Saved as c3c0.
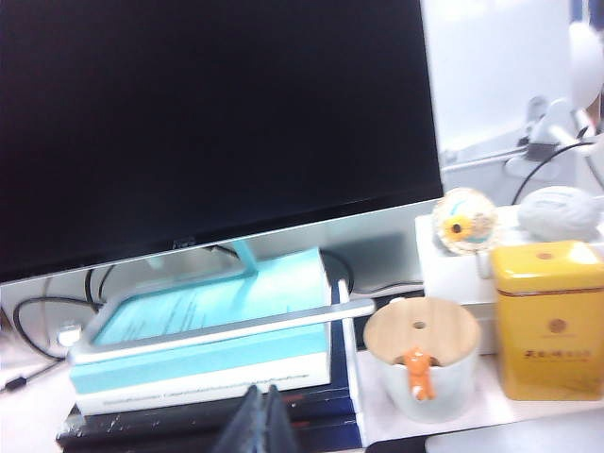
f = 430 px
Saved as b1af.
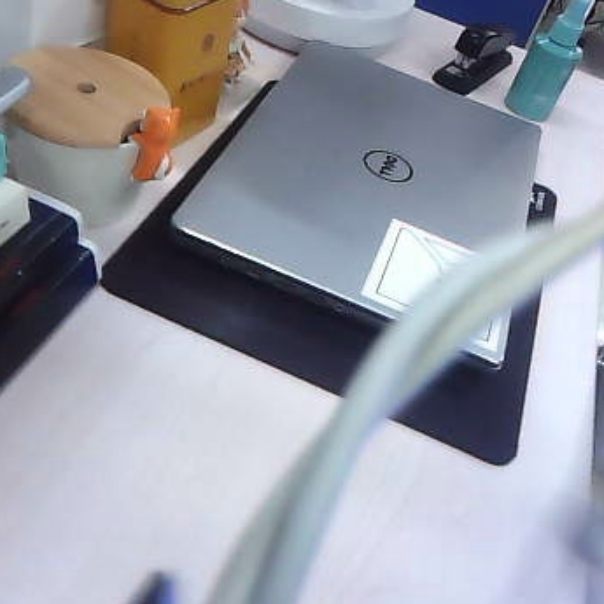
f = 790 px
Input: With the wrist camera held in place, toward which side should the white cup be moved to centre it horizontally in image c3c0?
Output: Left.
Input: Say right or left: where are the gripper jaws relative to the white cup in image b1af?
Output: Right.
